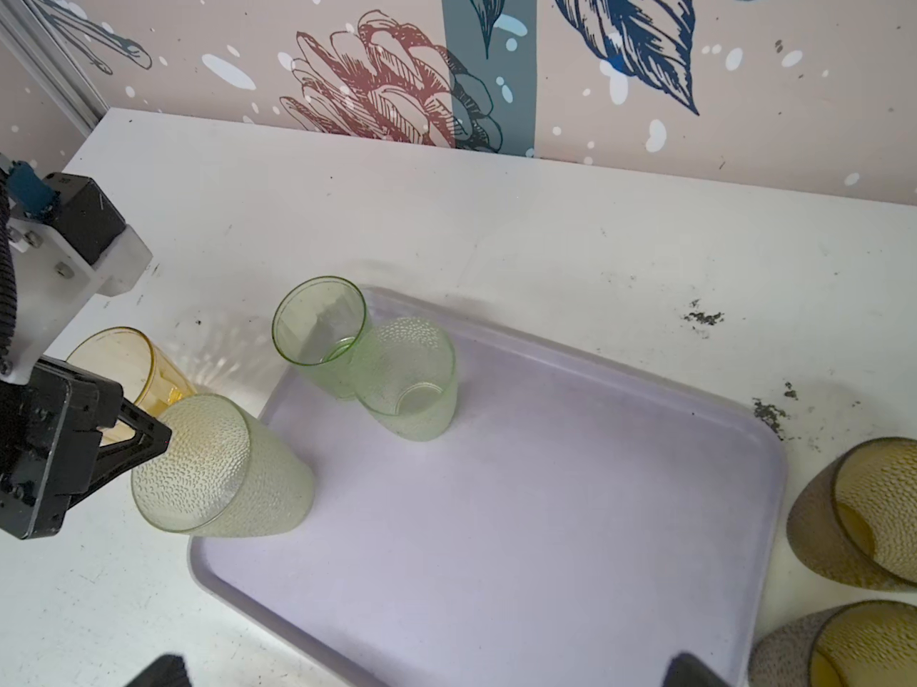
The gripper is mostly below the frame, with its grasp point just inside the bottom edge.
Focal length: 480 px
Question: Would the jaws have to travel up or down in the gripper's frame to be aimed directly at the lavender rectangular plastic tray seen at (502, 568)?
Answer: Down.

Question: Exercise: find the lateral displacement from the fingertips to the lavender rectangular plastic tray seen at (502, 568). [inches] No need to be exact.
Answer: Right 2 inches.

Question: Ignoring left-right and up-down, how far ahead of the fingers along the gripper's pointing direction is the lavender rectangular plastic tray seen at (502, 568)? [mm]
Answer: 192 millimetres.

